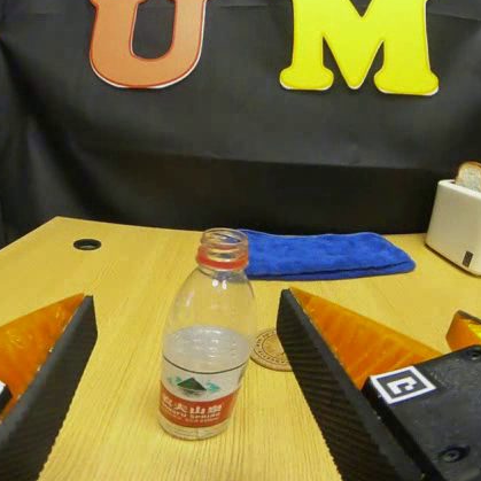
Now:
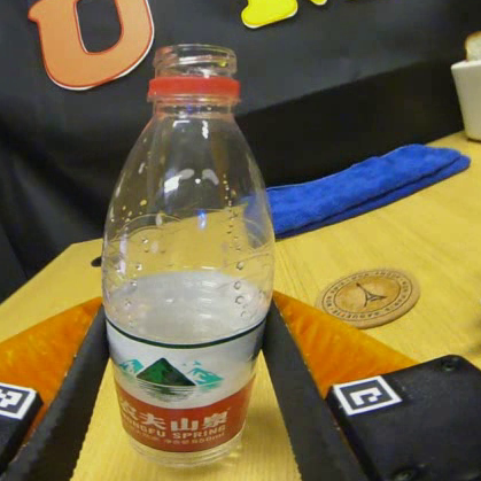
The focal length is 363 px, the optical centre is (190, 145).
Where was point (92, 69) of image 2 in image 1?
[131, 71]
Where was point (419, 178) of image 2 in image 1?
[367, 268]
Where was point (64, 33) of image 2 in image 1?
[118, 28]
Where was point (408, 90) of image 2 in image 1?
[394, 185]
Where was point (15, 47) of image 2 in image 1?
[68, 23]
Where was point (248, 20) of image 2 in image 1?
[285, 79]
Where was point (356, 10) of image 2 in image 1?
[381, 104]
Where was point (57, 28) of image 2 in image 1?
[113, 20]
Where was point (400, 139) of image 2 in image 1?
[369, 223]
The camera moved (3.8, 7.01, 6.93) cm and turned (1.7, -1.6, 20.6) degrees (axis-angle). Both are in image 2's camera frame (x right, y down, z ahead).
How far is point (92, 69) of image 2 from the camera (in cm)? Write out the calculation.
In image 1: (131, 71)
Lens distortion: too large to triangulate
Estimated depth ≈ 68.3 cm
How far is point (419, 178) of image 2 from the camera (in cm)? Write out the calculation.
In image 1: (367, 268)
Lens distortion: too large to triangulate
Estimated depth ≈ 44.1 cm
